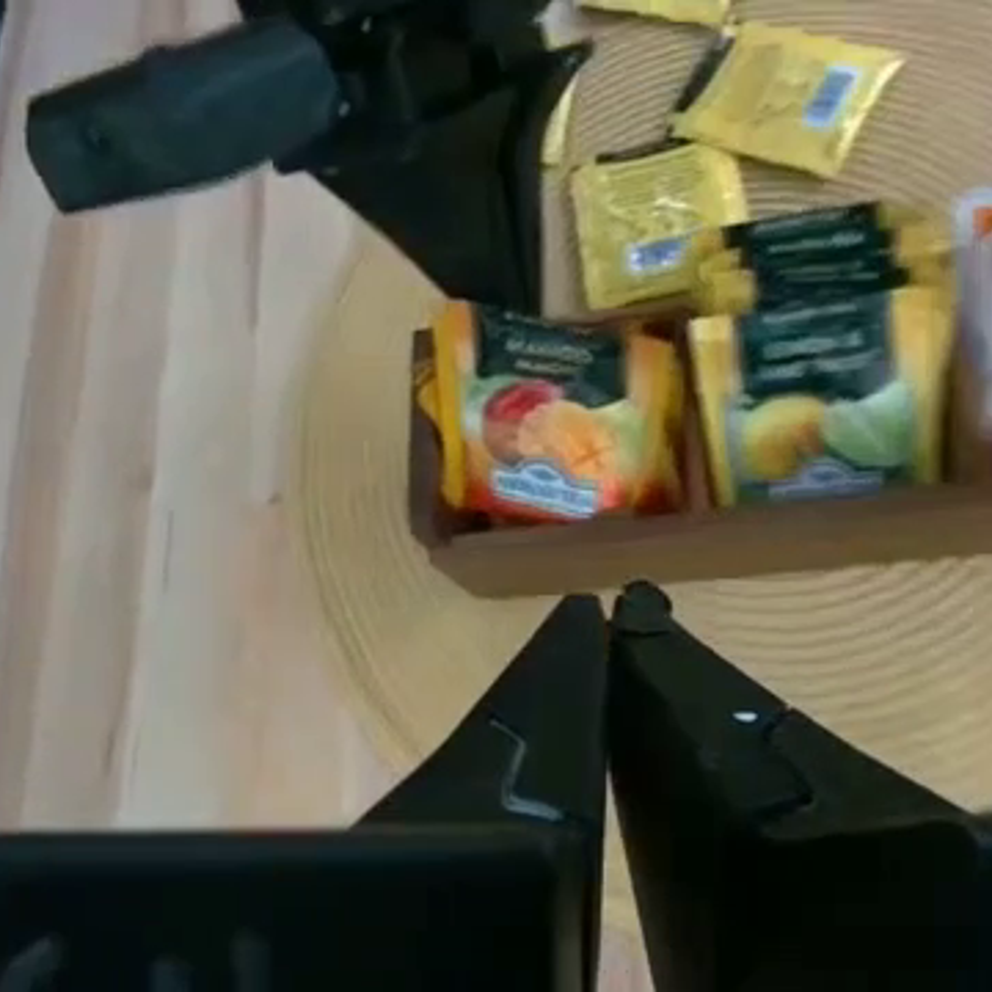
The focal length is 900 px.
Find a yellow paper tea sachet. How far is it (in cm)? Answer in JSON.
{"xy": [778, 108], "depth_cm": 35.1}
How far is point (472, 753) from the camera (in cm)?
6.7
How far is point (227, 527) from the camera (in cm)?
36.1
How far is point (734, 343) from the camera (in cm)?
26.0
